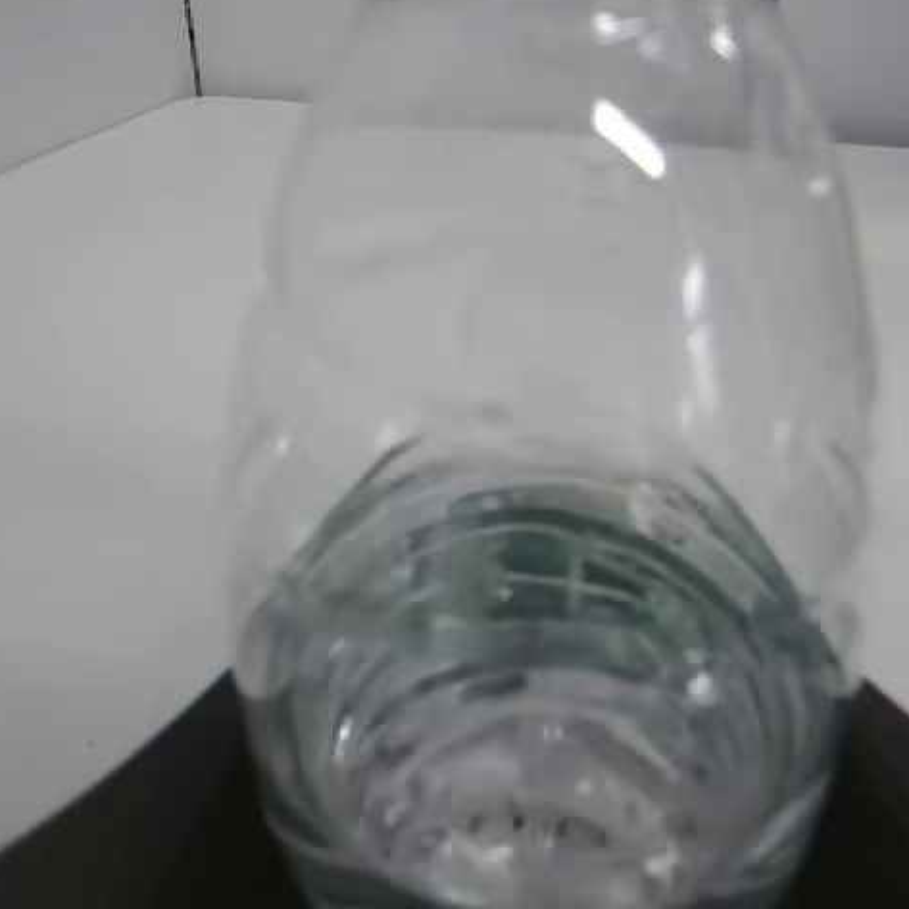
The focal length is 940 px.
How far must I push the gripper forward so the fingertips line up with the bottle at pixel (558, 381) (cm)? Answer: Approx. 21.5 cm
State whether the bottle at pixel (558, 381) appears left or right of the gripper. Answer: Right
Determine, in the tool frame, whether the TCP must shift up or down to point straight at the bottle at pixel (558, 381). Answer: Down
